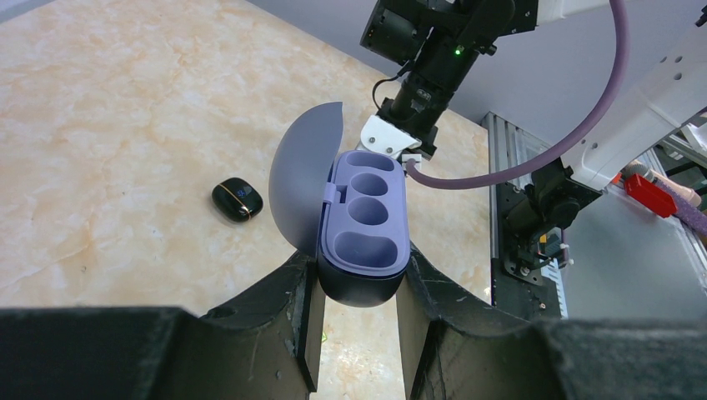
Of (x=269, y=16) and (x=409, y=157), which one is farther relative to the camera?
(x=269, y=16)

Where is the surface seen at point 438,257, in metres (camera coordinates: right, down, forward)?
(0.109, 0.080, 0.496)

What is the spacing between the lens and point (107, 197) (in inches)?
14.31

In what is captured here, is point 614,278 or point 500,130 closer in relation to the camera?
point 614,278

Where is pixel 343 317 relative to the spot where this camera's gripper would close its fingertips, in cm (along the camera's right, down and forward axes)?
(-1.7, 10.9, 24.2)

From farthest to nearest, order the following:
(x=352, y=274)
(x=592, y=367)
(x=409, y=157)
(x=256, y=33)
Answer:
(x=256, y=33), (x=409, y=157), (x=352, y=274), (x=592, y=367)

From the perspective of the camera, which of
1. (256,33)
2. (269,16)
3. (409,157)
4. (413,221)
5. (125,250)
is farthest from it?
(269,16)

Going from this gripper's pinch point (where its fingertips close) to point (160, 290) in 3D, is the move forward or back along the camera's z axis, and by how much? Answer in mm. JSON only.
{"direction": "forward", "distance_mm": 185}

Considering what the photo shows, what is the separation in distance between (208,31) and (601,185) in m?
0.623

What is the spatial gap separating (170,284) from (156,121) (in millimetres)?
215

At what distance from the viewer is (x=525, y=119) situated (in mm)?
796

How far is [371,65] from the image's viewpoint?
74.6cm

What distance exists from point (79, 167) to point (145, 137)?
0.075m

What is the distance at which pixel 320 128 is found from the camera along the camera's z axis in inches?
4.63

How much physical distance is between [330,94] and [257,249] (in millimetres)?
322

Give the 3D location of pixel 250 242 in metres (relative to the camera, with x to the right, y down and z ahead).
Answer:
(-0.120, 0.047, 0.397)

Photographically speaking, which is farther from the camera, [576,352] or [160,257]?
[160,257]

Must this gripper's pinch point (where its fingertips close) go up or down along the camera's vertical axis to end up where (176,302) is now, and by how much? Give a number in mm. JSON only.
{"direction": "down", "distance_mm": 76}

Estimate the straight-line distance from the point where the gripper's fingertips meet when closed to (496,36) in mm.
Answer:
277

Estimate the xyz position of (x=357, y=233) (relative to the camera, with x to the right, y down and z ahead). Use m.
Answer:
(-0.001, 0.010, 0.107)

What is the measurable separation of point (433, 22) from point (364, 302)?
31.9 cm

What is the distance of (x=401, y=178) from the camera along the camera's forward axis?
132mm

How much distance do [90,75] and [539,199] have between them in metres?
0.609

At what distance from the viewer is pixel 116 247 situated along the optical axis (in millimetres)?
339

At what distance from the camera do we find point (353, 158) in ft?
0.452

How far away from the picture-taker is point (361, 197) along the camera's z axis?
119 mm

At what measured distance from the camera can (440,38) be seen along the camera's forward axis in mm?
361
